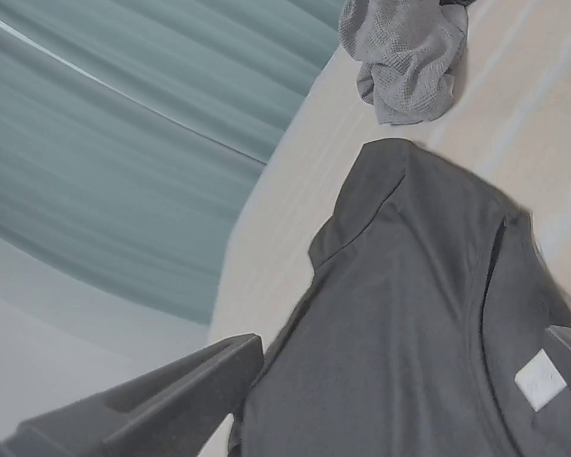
Q: For this photo, is the spot at (437, 255) or the spot at (389, 145) closer to the camera? Tell me briefly.
A: The spot at (437, 255) is closest.
Q: Can you see whether the spot at (289, 54) or the spot at (402, 305) is farther from the camera? Tell me briefly.
A: That's the spot at (289, 54).
Q: Which is the more distant of the spot at (227, 23) and the spot at (199, 307)? Tell me briefly.
A: The spot at (199, 307), I'd say.
Q: Depth to the spot at (262, 278), please. Tell me briefly.
A: Close to 0.660 metres.
